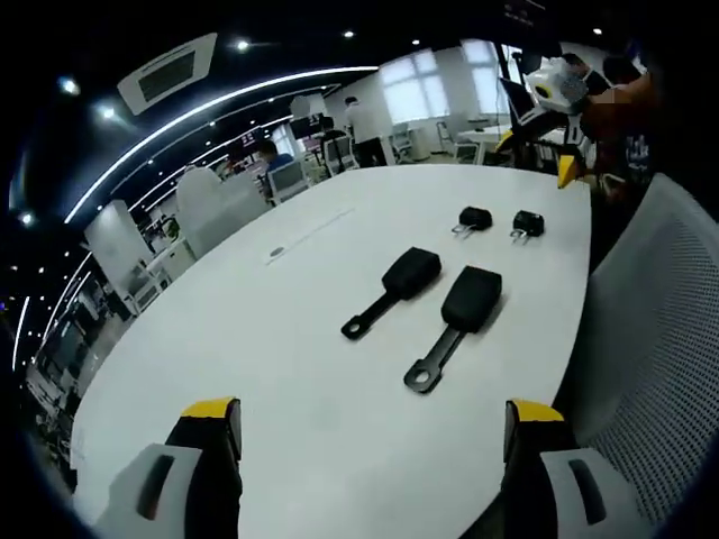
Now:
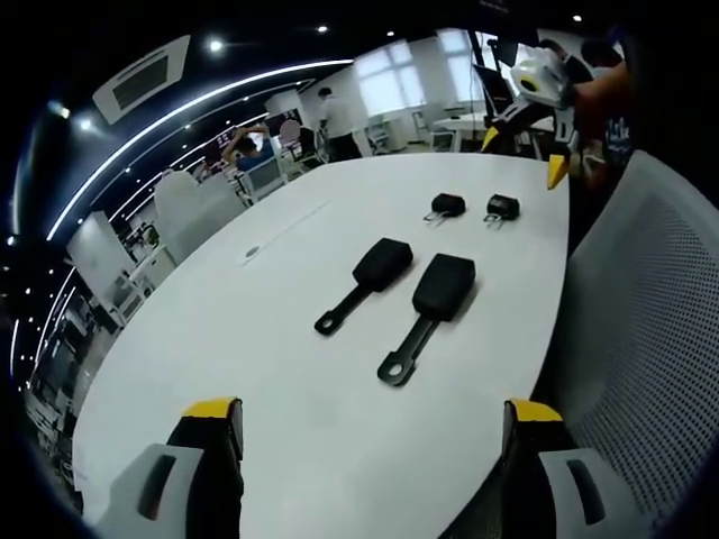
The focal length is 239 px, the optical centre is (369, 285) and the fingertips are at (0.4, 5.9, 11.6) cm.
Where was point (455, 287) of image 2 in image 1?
[482, 300]
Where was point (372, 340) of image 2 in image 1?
[399, 347]
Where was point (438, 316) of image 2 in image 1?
[465, 327]
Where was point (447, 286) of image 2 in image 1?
[475, 299]
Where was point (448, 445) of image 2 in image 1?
[469, 452]
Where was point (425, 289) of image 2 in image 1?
[453, 300]
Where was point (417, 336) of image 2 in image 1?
[444, 345]
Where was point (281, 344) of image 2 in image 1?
[304, 346]
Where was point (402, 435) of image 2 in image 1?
[425, 441]
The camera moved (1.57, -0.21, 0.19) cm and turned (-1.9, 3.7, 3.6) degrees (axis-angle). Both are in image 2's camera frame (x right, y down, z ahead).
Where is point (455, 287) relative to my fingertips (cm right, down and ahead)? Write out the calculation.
Match in image 1: (482, 300)
Lens distortion: too large to triangulate
Depth ≈ 22.7 cm
Right of the camera ≈ 8.6 cm
Down from the camera ≈ 0.2 cm
Offset = (right, down, depth) − fingertips = (8.6, 0.2, 22.7) − (0.4, 5.9, 11.6) = (8.2, -5.7, 11.1) cm
Would the fingertips close on that exact spot? no
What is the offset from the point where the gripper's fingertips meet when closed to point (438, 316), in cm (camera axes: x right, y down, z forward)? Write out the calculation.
Match in image 1: (465, 327)
Lens distortion: too large to triangulate
Depth ≈ 22.8 cm
Right of the camera ≈ 6.9 cm
Down from the camera ≈ 3.0 cm
Offset = (right, down, depth) − fingertips = (6.9, 3.0, 22.8) − (0.4, 5.9, 11.6) = (6.5, -2.9, 11.2) cm
Would the fingertips close on that exact spot? no
